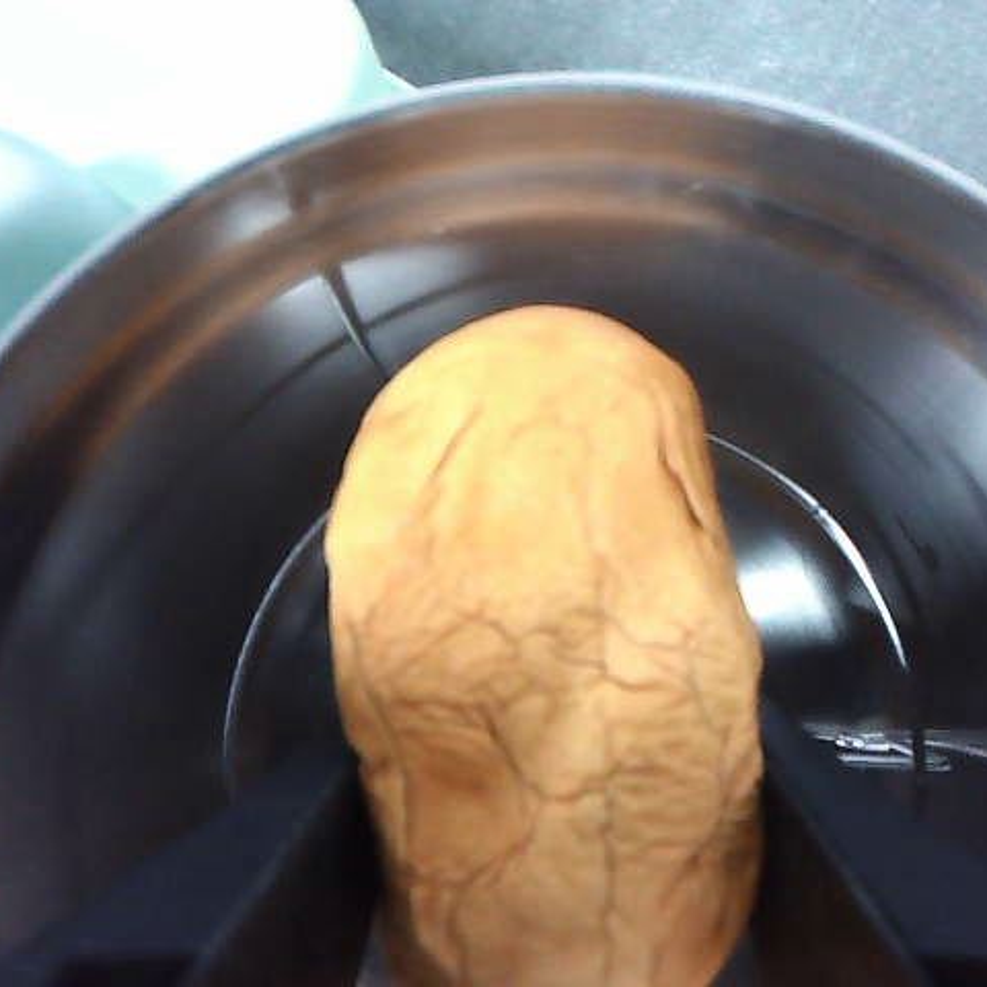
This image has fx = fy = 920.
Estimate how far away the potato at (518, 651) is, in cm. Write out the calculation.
Actual span ≈ 4.0 cm
Endpoints: (333, 662), (756, 638)
Apparent span = √((756 - 333)² + (662 - 638)²) = 424 px
Distance = focal length × actual span / apparent span = 920 × 4.0 / 424 = 8.7 cm
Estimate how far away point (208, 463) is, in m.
0.129
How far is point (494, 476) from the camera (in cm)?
8.7
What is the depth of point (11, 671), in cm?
11.3
